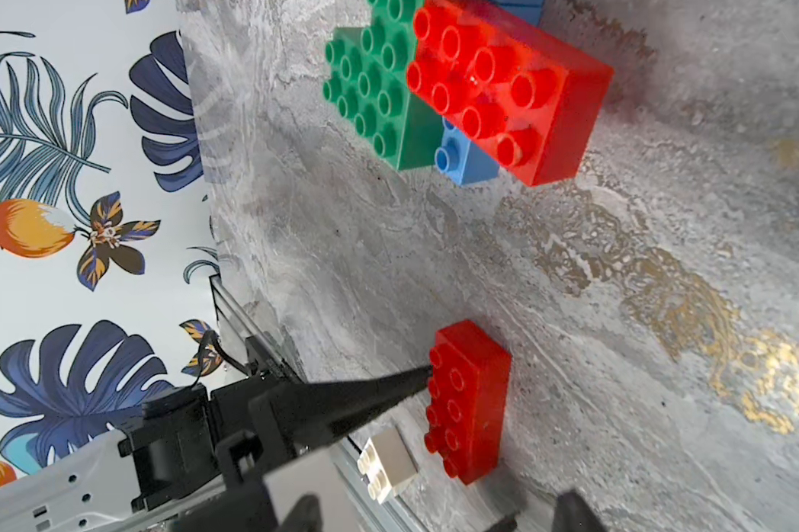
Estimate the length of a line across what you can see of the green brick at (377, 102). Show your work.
True size ~ 6.5 cm
Opposite edges: (328, 42), (429, 165)
Size in the image = sqrt((429 - 328)**2 + (165 - 42)**2) = 159 px
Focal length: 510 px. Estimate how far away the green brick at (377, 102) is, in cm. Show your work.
Depth = focal length * true size / size in the image = 510 * 6.5 / 159 = 20.8 cm
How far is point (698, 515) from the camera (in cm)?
16.1
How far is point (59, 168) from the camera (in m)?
0.656
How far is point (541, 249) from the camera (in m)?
0.195
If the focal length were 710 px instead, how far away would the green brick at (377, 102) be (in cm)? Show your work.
Depth = focal length * true size / size in the image = 710 * 6.5 / 159 = 29.0 cm
